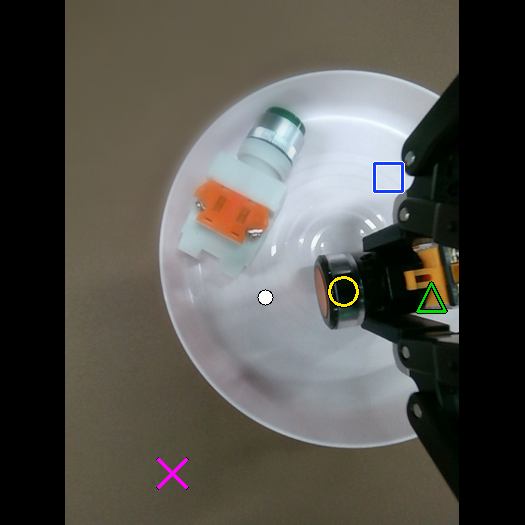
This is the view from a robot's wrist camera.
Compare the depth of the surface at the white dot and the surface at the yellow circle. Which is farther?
The farther one is the surface at the white dot.
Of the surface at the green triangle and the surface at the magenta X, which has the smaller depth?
The surface at the green triangle, it seems.
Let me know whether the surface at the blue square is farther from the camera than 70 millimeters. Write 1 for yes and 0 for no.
1
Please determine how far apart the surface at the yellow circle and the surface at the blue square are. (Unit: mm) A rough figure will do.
That's roughly 79 millimeters.
